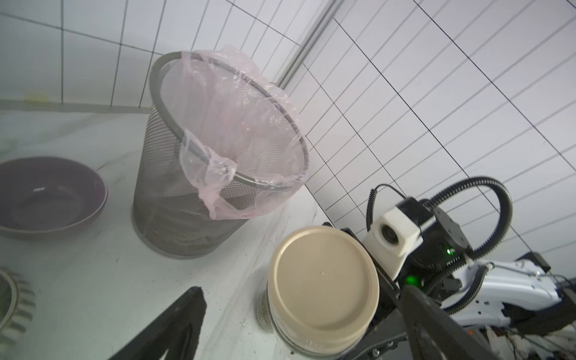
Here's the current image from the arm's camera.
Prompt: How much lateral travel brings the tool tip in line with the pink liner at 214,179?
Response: 0.085 m left

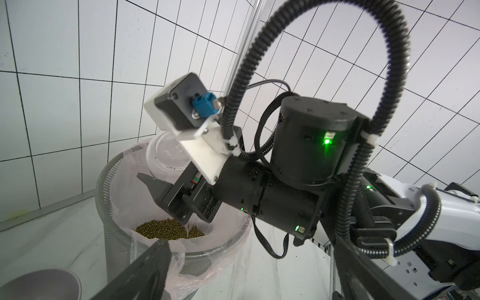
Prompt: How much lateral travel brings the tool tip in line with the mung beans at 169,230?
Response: 0.196 m left

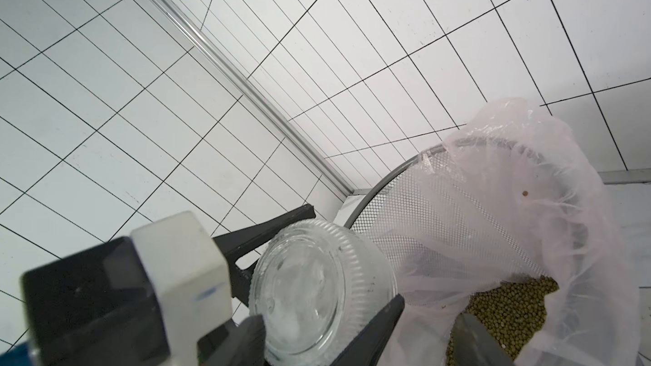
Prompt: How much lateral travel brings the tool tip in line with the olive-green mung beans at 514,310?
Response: 0.189 m right

